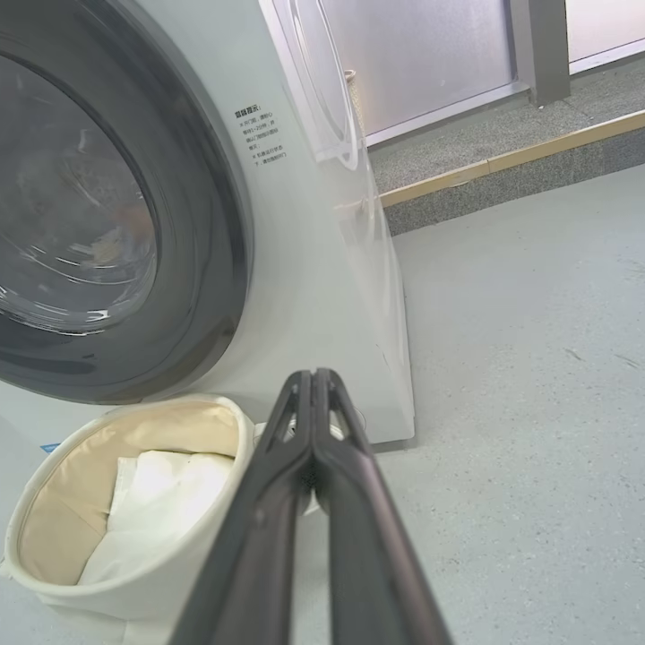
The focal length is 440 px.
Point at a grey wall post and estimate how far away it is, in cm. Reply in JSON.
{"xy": [549, 61], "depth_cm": 104.8}
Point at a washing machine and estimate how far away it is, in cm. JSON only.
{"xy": [12, 124], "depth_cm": 41.2}
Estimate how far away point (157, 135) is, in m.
0.341
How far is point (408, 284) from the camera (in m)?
0.935
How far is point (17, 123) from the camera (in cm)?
41.1
